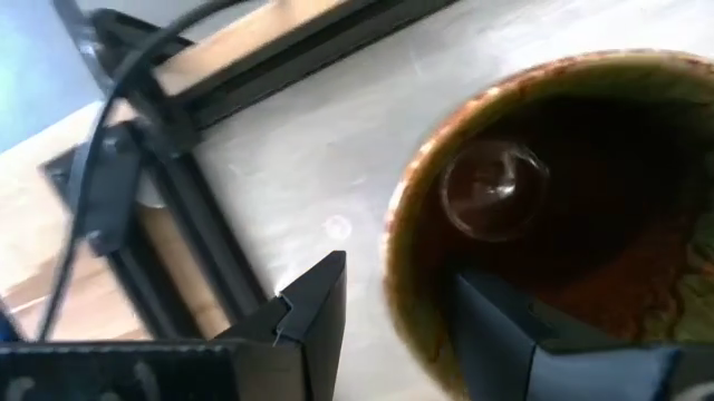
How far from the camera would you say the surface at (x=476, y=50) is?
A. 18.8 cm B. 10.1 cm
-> A.
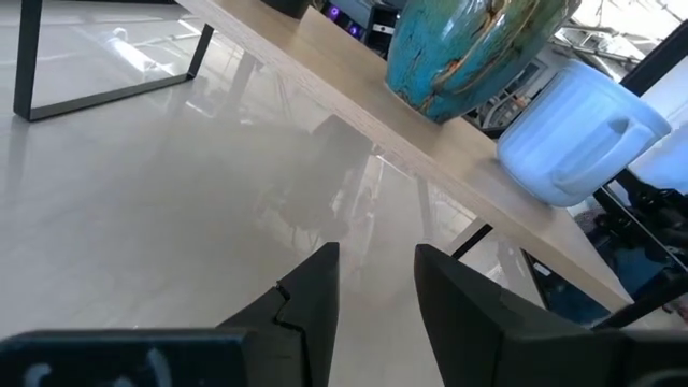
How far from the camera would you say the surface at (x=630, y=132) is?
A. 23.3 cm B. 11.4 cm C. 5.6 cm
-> A.
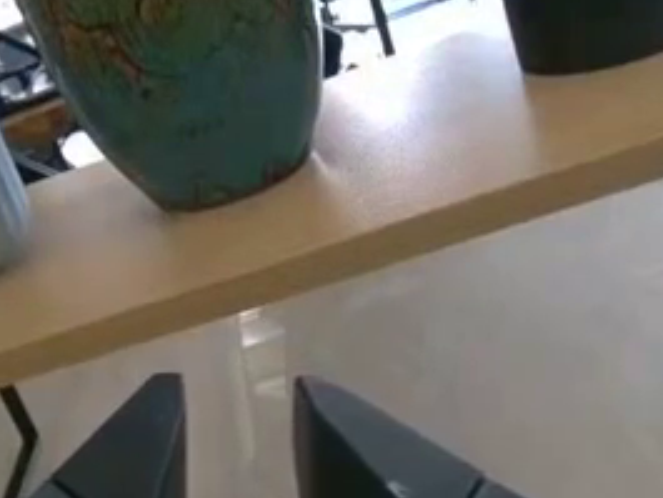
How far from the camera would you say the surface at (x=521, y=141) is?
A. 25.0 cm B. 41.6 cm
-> A.
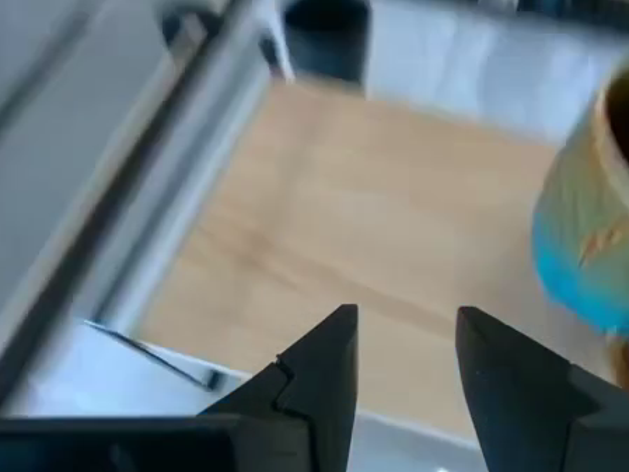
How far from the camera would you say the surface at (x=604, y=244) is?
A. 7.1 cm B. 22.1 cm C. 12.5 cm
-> C.
